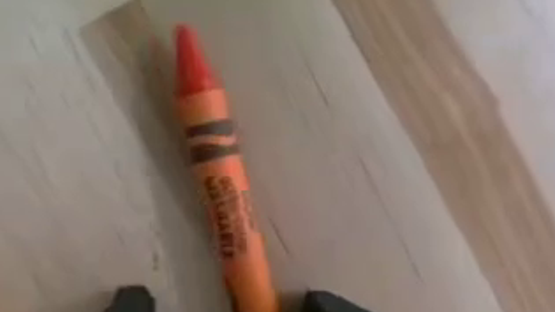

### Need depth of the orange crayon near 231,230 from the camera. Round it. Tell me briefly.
0.09 metres.

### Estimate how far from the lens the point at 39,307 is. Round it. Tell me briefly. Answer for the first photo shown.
Close to 0.08 metres.

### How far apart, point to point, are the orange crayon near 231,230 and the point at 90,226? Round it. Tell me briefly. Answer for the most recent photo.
Roughly 0.02 metres in a straight line.

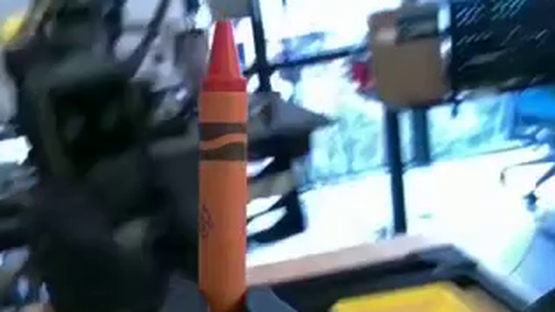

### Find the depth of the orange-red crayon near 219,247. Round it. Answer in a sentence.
It's roughly 0.10 metres from the lens.

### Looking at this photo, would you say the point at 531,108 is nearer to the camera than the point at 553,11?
No.

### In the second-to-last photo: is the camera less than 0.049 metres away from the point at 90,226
No.

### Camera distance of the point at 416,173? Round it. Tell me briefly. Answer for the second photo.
Maybe 3.84 metres.

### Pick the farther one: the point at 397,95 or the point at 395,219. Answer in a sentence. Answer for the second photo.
The point at 395,219 is further away.

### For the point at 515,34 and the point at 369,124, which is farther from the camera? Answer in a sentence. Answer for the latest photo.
The point at 369,124 is more distant.

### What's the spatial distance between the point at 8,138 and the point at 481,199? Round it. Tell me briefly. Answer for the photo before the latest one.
Estimated: 0.08 metres.

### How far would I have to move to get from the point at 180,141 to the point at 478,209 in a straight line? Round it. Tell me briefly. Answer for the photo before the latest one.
Around 0.05 metres.

